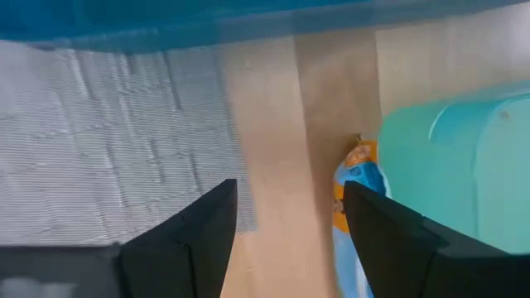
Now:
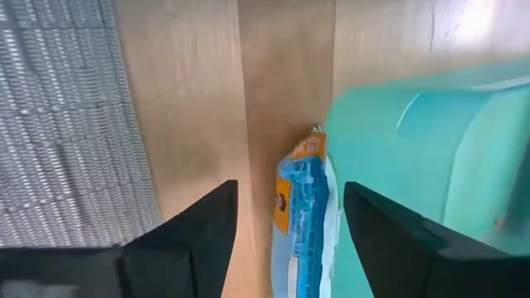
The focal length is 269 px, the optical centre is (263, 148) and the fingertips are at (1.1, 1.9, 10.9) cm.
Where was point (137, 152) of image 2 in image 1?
[237, 161]
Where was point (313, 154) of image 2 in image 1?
[365, 160]
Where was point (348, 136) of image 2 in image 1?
[397, 147]
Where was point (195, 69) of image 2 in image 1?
[267, 103]
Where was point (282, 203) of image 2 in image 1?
[342, 207]
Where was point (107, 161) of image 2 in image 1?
[218, 166]
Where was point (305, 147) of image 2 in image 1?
[356, 155]
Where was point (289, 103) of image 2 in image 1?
[342, 123]
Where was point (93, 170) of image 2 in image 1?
[208, 174]
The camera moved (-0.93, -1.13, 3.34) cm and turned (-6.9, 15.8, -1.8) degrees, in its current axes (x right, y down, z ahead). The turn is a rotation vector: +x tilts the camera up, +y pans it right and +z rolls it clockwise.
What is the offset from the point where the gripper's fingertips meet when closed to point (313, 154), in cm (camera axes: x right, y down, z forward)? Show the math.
In image 1: (365, 160)
Lens distortion: small
Corrected for the turn = (365, 160) rotated by (6.9, -15.8, 1.8) degrees = (286, 130)
Parallax in x = 286 − 313 = -27 px
Pixels from centre = 286 − 263 = 23 px
Depth = (focal length × move right − pixels from centre × move ahead) ÷ parallax = (269 × (-0.93) − 23 × 3.34) ÷ (-27) = (-250.17 − 76.82) ÷ (-27) = -326.99 ÷ (-27) = 12.1 cm
Right of the camera = (x − centre x) × depth ÷ focal length = (313 − 263) × 12.1 ÷ 269 = 2.2 cm
Down from the camera = (y − centre y) × depth ÷ focal length = (154 − 148) × 12.1 ÷ 269 = 0.3 cm
Offset = (right, down, depth) − fingertips = (2.2, 0.3, 12.1) − (1.1, 1.9, 10.9) = (1.1, -1.6, 1.2) cm
Is that point where the fingertips would close? no
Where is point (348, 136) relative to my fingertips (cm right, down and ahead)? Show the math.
In image 1: (397, 147)
Lens distortion: small
Corrected for the turn = (397, 147) rotated by (6.9, -15.8, 1.8) degrees = (315, 119)
Parallax in x = 315 − 348 = -33 px
Pixels from centre = 315 − 263 = 52 px
Depth = (focal length × move right − pixels from centre × move ahead) ÷ parallax = (269 × (-0.93) − 52 × 3.34) ÷ (-33) = (-250.17 − 173.68) ÷ (-33) = -423.85 ÷ (-33) = 12.8 cm
Right of the camera = (x − centre x) × depth ÷ focal length = (348 − 263) × 12.8 ÷ 269 = 4.0 cm
Down from the camera = (y − centre y) × depth ÷ focal length = (136 − 148) × 12.8 ÷ 269 = -0.6 cm
Offset = (right, down, depth) − fingertips = (4.0, -0.6, 12.8) − (1.1, 1.9, 10.9) = (2.9, -2.5, 1.9) cm
Is that point where the fingertips would close? no
